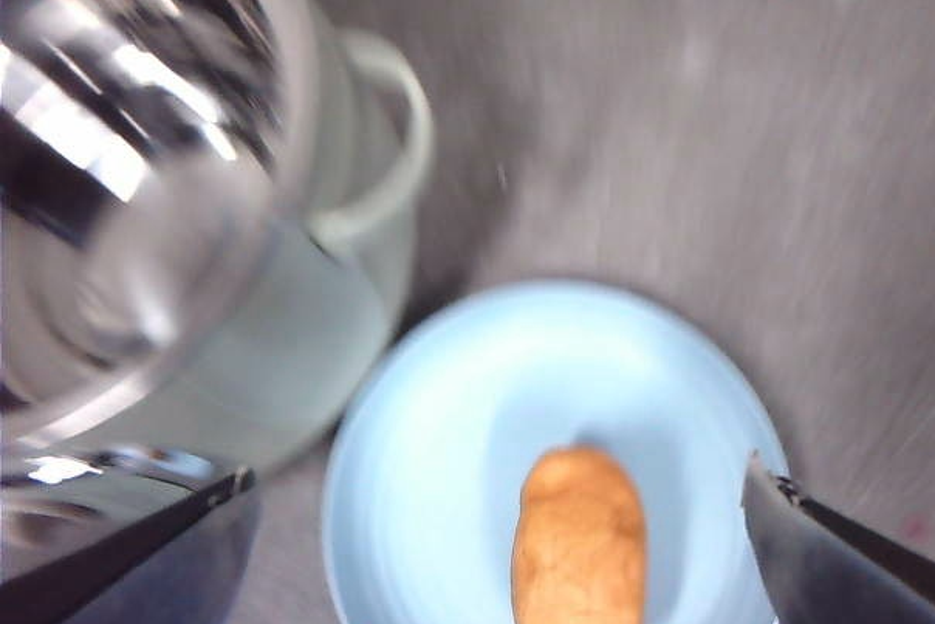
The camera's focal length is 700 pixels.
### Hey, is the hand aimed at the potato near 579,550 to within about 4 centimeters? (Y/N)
N

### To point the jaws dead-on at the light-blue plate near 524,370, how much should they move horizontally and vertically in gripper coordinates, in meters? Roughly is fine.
Shift 0.01 meters right and 0.06 meters down.

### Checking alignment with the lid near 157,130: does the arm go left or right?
The lid near 157,130? left.

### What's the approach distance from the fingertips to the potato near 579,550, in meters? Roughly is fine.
Around 0.10 meters forward.

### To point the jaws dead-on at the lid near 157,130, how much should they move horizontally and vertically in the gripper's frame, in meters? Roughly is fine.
Shift 0.18 meters left and 0.05 meters up.

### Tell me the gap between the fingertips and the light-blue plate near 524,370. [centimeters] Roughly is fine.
20 centimeters, roughly.

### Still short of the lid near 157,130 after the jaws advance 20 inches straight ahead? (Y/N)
N

